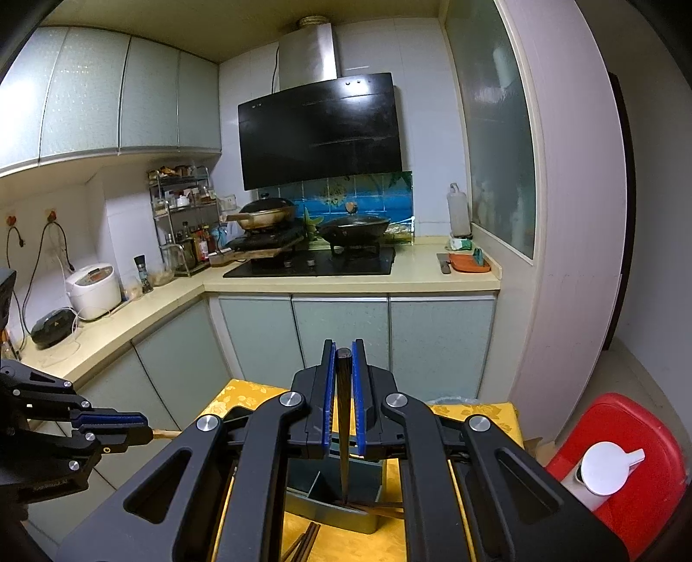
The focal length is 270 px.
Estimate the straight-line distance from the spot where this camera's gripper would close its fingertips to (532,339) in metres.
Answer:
0.664

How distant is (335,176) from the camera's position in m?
1.222

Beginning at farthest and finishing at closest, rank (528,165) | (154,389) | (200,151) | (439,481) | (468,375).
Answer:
1. (200,151)
2. (468,375)
3. (154,389)
4. (528,165)
5. (439,481)

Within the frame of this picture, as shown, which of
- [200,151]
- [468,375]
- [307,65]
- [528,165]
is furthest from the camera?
[200,151]

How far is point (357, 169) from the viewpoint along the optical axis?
3.896 ft

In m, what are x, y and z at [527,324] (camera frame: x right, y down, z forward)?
(0.477, 0.106, 0.564)

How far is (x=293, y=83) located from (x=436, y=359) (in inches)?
59.39

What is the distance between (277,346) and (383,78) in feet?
4.415

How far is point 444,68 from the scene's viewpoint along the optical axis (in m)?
0.986

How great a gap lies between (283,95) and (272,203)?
61.4cm

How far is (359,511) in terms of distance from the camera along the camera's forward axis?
0.213m

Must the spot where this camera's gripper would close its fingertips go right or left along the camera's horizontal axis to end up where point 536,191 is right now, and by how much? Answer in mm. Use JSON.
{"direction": "right", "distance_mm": 449}

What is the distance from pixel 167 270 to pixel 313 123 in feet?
3.505

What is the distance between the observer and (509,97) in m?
0.489

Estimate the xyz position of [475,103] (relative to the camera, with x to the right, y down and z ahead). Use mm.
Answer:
(553, -751, 820)

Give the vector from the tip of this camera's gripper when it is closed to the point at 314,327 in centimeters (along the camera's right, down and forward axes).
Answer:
(-11.4, 13.3, 89.3)

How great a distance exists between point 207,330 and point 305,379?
121.3 centimetres

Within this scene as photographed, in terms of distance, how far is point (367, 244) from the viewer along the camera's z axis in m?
1.153

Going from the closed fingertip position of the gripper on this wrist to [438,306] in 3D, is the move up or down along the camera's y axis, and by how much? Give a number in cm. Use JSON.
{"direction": "down", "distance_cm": 4.3}

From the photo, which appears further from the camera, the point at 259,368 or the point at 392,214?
the point at 392,214

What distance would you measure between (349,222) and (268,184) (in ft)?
1.873

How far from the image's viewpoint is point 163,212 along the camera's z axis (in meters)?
1.125

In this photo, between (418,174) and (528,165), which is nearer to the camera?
(528,165)

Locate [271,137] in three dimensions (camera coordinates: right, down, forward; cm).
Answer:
(-37.3, -76.3, 120.2)

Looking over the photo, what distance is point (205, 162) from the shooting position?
1.399m

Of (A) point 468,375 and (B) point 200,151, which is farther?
(B) point 200,151

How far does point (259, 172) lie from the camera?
4.226 feet
